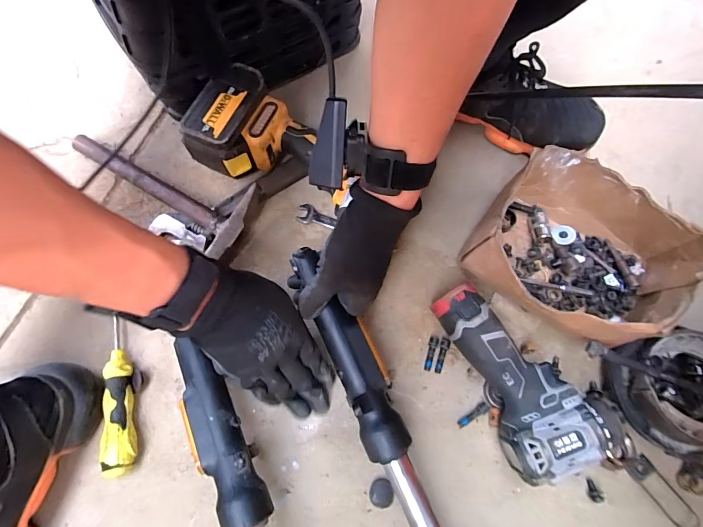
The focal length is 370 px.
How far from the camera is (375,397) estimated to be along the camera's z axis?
341mm

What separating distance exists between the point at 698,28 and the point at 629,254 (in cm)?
44.8

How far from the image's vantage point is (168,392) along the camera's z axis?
1.311 ft

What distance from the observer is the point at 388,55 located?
0.785 ft

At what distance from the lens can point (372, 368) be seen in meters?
0.351

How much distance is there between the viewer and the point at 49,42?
52.5 centimetres

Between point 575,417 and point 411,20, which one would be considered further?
point 575,417

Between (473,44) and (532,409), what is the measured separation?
32.2 centimetres

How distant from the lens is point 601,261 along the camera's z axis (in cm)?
43.9

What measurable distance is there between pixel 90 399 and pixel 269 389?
0.190 meters

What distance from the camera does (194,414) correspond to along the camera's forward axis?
334 millimetres

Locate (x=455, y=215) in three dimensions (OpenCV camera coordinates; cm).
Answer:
(13.3, -6.2, 47.2)

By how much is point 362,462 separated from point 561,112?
1.534 feet

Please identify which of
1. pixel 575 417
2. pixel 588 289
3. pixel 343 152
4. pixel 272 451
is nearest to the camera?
pixel 343 152

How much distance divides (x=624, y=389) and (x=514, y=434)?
138 millimetres

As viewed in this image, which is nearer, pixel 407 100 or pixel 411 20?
pixel 411 20

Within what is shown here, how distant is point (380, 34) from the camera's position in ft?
0.781

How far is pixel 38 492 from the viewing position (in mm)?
344

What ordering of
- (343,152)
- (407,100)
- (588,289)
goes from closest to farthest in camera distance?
1. (407,100)
2. (343,152)
3. (588,289)

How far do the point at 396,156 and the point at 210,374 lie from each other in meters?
0.261

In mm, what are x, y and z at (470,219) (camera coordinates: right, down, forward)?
(152, -56, 469)

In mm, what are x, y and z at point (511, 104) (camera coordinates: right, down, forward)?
(188, -187, 432)

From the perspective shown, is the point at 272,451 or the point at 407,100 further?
the point at 272,451
